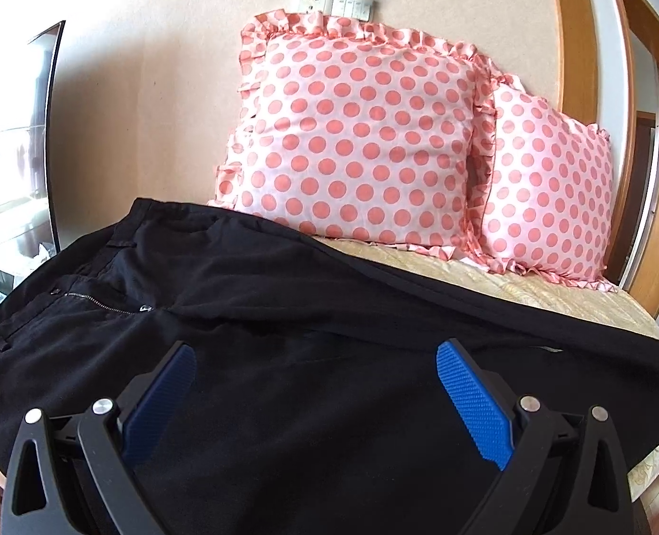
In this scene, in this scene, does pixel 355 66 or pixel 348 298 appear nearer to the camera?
pixel 348 298

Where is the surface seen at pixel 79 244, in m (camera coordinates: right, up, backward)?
(-0.349, 0.030, -0.296)

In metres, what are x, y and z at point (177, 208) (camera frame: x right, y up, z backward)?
(-0.255, 0.098, -0.436)

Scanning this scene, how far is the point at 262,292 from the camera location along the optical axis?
0.858ft

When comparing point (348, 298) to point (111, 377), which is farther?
point (348, 298)

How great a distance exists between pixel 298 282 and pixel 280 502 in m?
0.216

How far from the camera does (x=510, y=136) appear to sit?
1.506ft

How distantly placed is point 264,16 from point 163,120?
32.8 centimetres

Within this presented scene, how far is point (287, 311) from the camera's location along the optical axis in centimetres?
24.4

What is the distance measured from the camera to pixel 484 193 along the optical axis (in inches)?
20.92

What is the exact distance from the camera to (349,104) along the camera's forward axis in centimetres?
44.0

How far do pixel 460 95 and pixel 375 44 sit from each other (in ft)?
0.618

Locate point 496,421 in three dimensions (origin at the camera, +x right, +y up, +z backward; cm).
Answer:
(4.7, -4.3, -6.4)

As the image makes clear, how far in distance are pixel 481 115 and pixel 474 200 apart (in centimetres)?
18.3

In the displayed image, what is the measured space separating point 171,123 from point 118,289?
1.544 ft

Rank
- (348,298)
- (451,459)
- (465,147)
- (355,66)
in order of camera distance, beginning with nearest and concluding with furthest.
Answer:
1. (451,459)
2. (348,298)
3. (355,66)
4. (465,147)

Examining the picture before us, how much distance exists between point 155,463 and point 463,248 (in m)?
0.526

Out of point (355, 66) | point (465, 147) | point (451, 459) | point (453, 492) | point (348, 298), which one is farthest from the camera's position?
point (465, 147)

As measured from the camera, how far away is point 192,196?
61.2 centimetres

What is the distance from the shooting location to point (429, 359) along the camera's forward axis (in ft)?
0.783

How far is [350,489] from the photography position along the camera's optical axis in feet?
0.420

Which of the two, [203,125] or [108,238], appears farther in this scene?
[203,125]

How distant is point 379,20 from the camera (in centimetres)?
44.8
